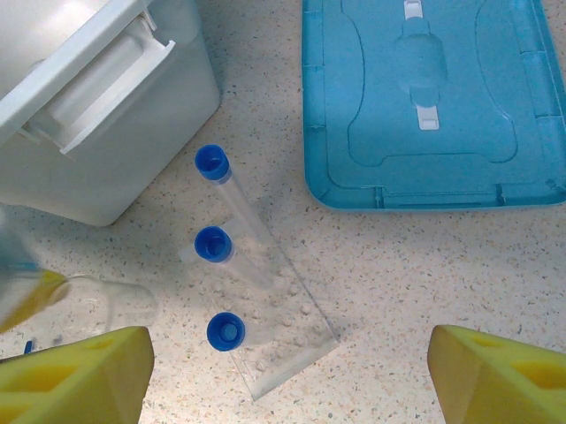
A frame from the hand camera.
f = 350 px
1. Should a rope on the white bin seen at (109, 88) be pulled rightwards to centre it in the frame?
Yes
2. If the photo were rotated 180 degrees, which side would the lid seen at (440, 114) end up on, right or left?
Left
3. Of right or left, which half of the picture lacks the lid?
Left
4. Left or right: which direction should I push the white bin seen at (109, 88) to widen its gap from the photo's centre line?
Left
